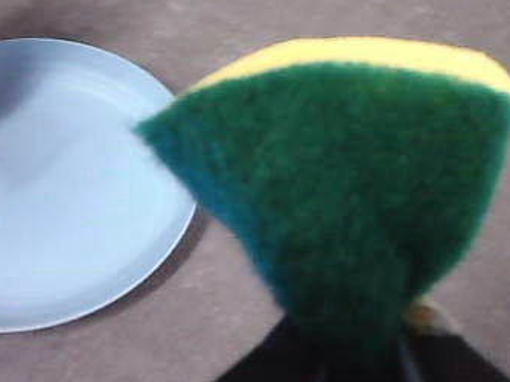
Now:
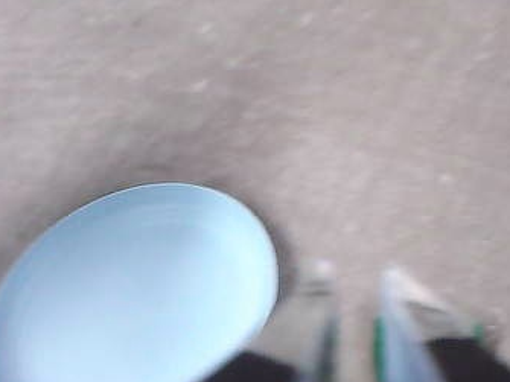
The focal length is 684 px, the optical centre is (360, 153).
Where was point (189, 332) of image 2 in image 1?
[82, 221]
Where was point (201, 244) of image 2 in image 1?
[107, 131]
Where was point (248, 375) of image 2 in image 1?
on the gripper
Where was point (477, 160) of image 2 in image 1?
hidden
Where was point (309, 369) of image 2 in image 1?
on the gripper
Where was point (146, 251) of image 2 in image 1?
[41, 125]
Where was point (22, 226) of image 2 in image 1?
out of view
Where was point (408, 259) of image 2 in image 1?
hidden
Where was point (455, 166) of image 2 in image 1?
hidden
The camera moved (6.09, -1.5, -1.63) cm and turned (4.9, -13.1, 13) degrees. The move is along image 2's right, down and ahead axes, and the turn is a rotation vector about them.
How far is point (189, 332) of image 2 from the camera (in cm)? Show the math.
Same point in image 1: (82, 221)
Lens distortion: small
With the camera's turn undone = (82, 221) rotated by (-4.9, 13.1, -13) degrees = (275, 316)
Shift in x = 275 - 189 = 86 px
Pixels from centre = 275 - 360 = -85 px
Depth = (focal length · move right - pixels from centre · move ahead) / shift = (684 · 6.09 - (-85) · (-1.63)) / 86 = (4165.56 - 138.55) / 86 = 4027.01 / 86 = 46.8 cm
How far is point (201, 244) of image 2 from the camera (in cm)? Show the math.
Same point in image 1: (107, 131)
Lens distortion: small
With the camera's turn undone = (107, 131) rotated by (-4.9, 13.1, -13) degrees = (280, 226)
Shift in x = 280 - 201 = 79 px
Pixels from centre = 280 - 360 = -80 px
Depth = (focal length · move right - pixels from centre · move ahead) / shift = (684 · 6.09 - (-80) · (-1.63)) / 79 = (4165.56 - 130.4) / 79 = 4035.16 / 79 = 51.1 cm
